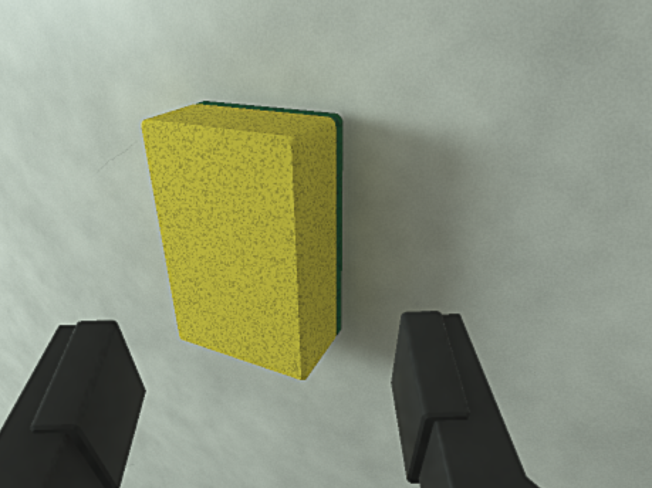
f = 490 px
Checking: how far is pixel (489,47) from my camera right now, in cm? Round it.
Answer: ~16 cm
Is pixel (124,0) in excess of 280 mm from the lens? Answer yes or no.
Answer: no
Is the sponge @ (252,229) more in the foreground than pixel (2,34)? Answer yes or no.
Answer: yes
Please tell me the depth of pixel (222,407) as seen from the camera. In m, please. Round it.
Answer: ~0.31 m
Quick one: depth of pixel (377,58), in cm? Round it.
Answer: ~18 cm
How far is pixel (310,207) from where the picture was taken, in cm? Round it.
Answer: ~18 cm
